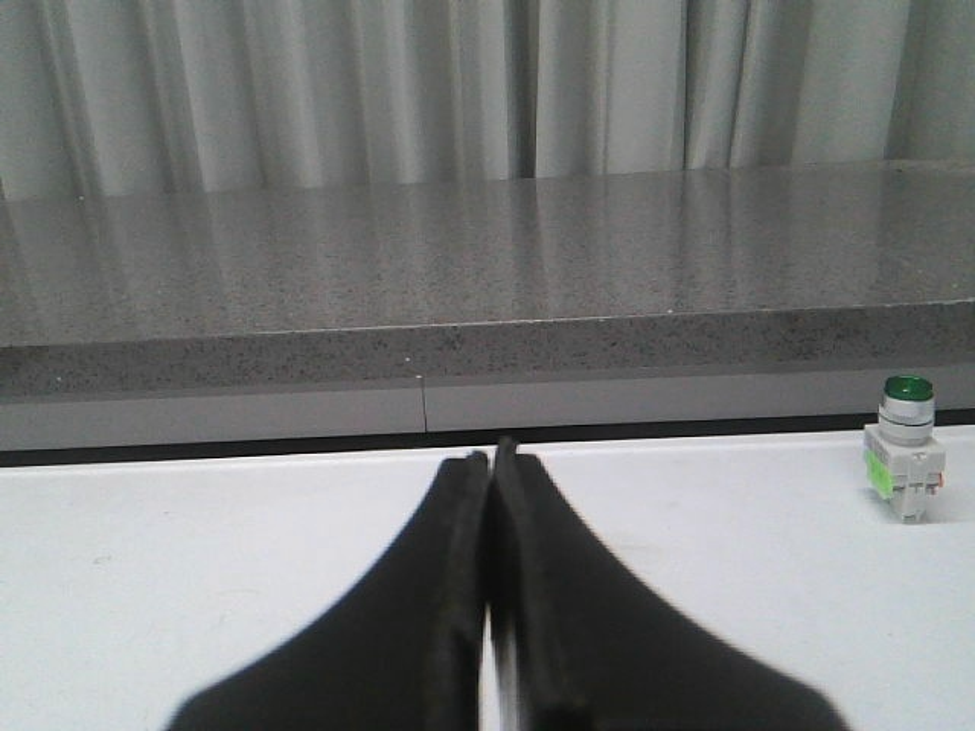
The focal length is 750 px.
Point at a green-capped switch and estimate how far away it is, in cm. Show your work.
Location: (905, 469)
Opposite edges: (904, 375), (904, 523)
Size in pixels = 523 - 375 = 148 px
Actual size ~ 8.6 cm
Depth = focal length * actual size / size in pixels = 750 * 8.6 / 148 = 43.6 cm
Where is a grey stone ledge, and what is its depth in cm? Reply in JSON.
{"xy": [456, 288], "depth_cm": 58.6}
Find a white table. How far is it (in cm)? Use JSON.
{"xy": [185, 549], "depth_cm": 44.5}
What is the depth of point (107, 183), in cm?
109.1
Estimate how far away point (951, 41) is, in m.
1.077
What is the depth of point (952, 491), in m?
0.459
